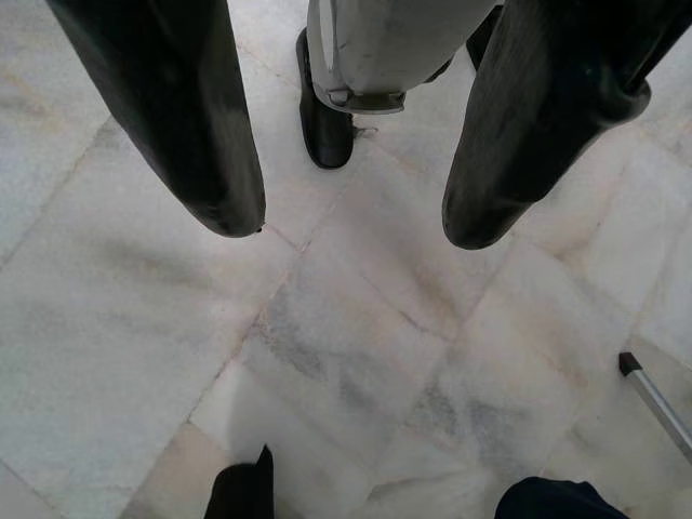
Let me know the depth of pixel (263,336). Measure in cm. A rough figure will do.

64

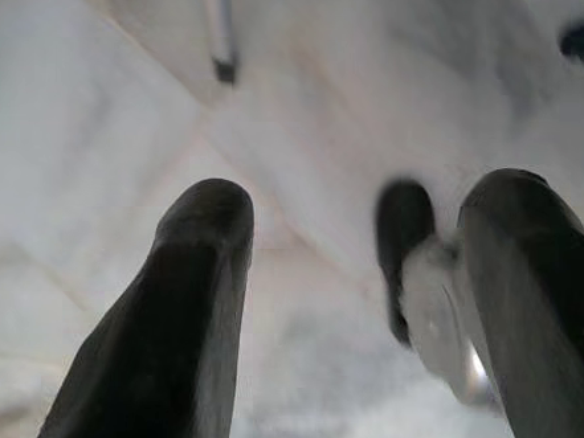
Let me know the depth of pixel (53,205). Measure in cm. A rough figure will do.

65

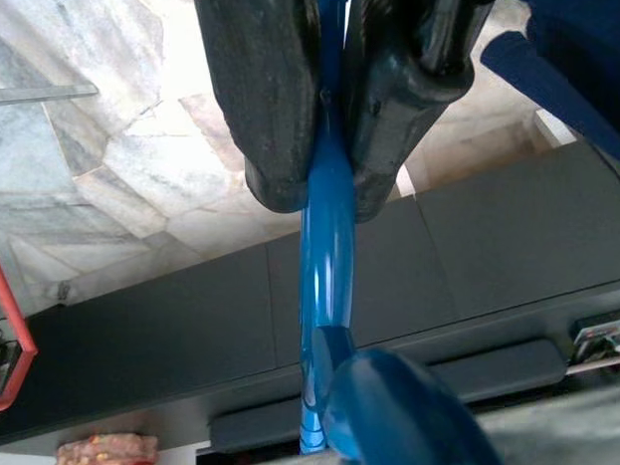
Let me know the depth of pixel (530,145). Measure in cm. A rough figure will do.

114

